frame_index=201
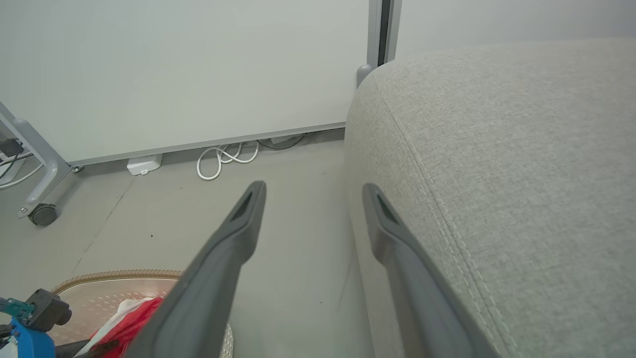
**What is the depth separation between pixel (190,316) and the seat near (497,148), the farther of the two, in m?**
0.118 m

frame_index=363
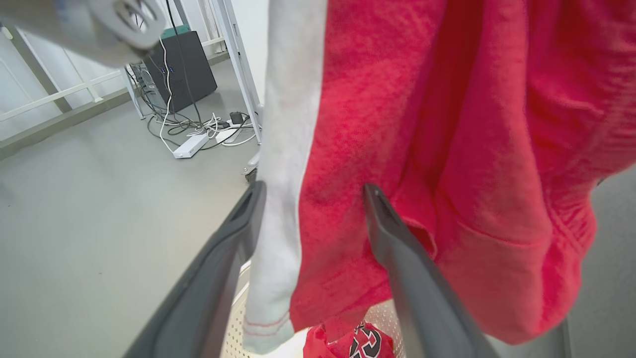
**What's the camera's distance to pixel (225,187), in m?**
0.922 m

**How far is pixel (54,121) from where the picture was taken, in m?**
1.898 m

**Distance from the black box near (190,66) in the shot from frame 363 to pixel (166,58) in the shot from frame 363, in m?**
0.224 m

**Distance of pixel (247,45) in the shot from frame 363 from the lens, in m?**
0.765 m

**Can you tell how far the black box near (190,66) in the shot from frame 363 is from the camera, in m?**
1.856 m

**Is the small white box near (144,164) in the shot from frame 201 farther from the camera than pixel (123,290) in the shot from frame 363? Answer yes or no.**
yes

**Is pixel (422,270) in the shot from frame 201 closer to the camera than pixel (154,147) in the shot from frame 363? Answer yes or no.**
yes

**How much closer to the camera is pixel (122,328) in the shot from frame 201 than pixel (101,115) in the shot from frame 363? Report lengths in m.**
1.800 m

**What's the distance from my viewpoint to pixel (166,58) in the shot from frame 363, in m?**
1.643 m

